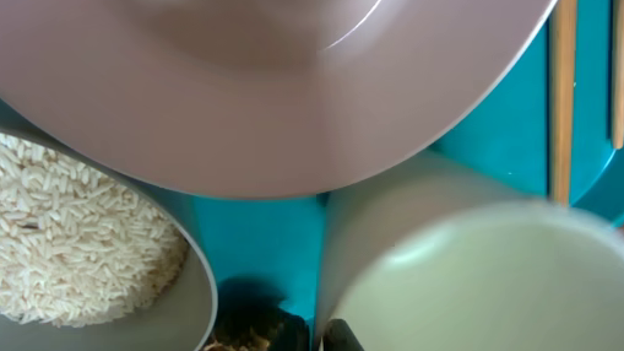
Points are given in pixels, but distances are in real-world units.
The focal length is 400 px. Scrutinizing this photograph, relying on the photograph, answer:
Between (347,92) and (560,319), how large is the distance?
9.2 cm

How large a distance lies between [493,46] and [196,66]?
81 millimetres

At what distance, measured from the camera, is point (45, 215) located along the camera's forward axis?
132mm

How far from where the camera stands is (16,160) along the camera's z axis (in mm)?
123

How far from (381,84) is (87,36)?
0.07m

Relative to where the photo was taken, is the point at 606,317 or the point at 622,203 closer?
the point at 606,317

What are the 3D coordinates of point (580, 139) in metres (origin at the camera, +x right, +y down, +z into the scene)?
(0.114, -0.015, 0.167)

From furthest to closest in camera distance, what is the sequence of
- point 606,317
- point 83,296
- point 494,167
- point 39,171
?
point 494,167 > point 83,296 > point 39,171 > point 606,317

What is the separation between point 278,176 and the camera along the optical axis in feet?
0.33

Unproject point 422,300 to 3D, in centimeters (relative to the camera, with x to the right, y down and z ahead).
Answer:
(3.9, 4.4, 14.0)

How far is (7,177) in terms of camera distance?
125 millimetres

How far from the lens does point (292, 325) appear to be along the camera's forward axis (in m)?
0.08

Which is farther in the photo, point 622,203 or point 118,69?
point 622,203

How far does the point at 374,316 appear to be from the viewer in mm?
133

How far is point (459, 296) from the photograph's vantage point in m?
0.14

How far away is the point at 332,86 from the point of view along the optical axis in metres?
0.12

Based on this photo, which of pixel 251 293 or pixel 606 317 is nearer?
pixel 606 317

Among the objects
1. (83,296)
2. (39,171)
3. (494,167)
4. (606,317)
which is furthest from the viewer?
(494,167)

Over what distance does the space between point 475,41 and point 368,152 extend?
0.04m

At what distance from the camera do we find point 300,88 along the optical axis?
4.86 inches

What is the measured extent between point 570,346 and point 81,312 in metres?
0.17

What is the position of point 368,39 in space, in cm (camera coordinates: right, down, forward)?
(1.7, -4.0, 12.0)

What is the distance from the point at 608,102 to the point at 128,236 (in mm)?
193
